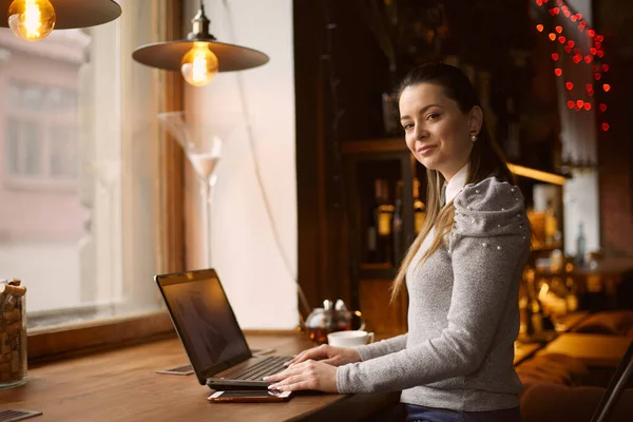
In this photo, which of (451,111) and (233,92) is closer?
(451,111)

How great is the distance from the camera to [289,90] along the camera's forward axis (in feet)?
8.98

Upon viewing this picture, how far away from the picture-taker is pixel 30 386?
168 centimetres

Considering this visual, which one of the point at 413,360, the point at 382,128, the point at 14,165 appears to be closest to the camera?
the point at 413,360

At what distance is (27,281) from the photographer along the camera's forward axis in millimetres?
2205

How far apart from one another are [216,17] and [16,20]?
4.48ft

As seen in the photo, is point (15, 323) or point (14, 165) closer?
point (15, 323)

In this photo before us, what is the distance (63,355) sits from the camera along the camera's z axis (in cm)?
216

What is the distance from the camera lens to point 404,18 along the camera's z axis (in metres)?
3.59

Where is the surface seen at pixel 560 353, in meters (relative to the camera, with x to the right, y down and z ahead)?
(1.16, 0.68, 3.65)

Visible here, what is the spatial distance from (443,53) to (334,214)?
1.30 metres

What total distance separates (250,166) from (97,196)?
0.56 meters

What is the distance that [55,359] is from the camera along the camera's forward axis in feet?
6.95

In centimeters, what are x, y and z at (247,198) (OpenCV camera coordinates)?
(-25, -4, 278)

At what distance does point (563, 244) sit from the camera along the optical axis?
5.34 m

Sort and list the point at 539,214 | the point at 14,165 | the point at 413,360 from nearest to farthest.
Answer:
1. the point at 413,360
2. the point at 14,165
3. the point at 539,214

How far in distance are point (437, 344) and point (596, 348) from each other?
305cm

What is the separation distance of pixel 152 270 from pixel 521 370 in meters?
1.59

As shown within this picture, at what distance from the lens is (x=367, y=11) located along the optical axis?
3443mm

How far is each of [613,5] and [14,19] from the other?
16.1 feet

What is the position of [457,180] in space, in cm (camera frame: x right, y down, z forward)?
(31, -7, 166)

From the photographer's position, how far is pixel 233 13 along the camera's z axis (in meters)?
2.82

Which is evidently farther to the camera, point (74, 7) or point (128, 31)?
point (128, 31)
